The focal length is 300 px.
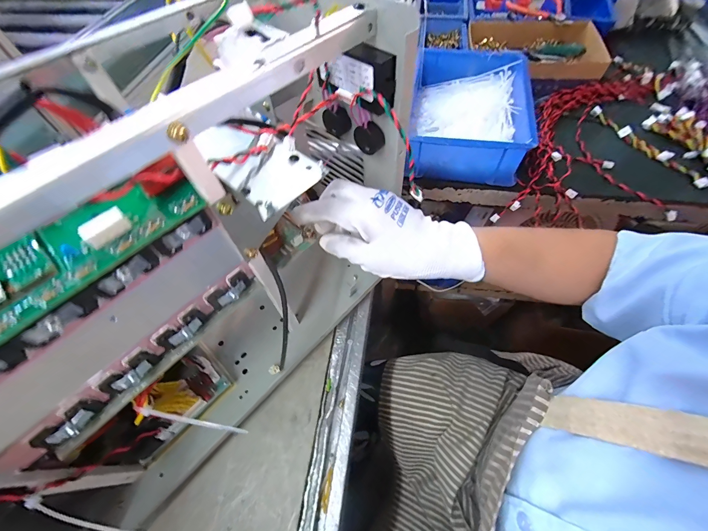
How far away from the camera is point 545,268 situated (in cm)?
28.9

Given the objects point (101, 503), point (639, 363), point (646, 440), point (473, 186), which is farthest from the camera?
point (473, 186)

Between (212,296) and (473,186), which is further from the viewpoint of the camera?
(473,186)

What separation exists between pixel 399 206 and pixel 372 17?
0.132 m

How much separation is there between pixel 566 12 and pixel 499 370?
2.615 ft

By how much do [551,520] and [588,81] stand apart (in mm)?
755

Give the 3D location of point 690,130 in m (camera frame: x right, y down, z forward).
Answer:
(0.603, -0.242, 0.538)

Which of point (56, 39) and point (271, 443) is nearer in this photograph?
point (271, 443)

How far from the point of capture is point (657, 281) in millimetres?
233

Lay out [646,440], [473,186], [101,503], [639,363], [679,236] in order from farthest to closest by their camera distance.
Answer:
[473,186] > [101,503] > [679,236] > [639,363] > [646,440]

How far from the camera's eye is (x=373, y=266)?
26.9 cm

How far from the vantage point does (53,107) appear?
0.182 m

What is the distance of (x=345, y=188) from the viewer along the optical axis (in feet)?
0.885

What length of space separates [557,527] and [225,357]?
0.351m

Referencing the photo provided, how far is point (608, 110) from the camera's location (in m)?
0.604

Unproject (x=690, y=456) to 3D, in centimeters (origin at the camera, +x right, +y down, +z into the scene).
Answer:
(18.6, 10.6, 16.6)

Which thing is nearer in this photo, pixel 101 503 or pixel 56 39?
pixel 101 503

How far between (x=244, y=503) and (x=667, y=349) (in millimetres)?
389

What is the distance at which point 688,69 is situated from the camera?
2.125ft

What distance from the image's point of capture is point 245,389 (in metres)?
0.355

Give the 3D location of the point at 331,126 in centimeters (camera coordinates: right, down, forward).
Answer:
(-2.2, -14.0, 30.3)

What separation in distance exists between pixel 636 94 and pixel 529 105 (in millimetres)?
325

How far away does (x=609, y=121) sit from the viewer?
0.581 metres
